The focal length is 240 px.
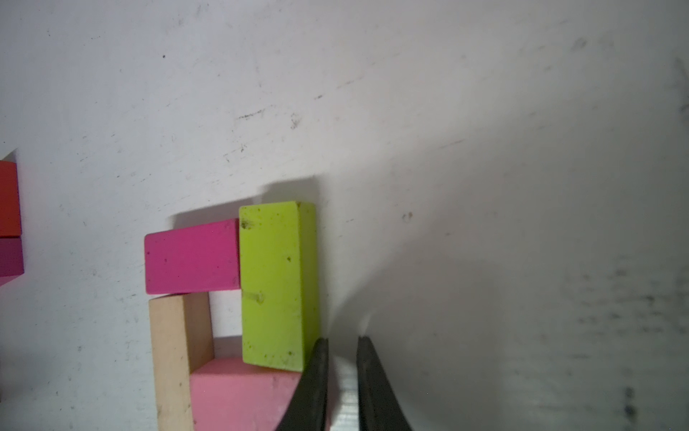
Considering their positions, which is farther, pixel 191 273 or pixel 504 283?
pixel 191 273

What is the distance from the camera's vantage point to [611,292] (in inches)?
2.89

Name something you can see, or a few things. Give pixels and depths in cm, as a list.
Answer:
- pink block (239, 395): 10.0 cm
- magenta block (192, 257): 11.2 cm
- lime-green block (277, 284): 9.6 cm

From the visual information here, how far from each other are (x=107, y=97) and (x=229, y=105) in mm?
110

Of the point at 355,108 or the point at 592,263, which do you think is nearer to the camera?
the point at 592,263

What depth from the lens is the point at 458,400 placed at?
8.6 centimetres

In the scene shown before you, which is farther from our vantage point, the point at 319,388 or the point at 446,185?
the point at 446,185

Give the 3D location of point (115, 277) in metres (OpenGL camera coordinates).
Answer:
(-0.144, -0.038, -0.153)

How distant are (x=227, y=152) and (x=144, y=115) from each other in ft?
0.238

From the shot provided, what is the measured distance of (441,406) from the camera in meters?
0.088

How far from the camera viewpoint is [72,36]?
0.601ft

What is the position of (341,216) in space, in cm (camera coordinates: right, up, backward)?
(0.0, -0.1, -10.3)

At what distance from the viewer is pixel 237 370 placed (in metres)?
0.105

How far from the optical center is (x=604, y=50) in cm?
7.6

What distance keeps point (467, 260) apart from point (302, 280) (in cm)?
6.2

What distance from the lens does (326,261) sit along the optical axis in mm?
105

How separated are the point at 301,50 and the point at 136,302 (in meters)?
0.163

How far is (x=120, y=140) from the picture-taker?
15.7 centimetres
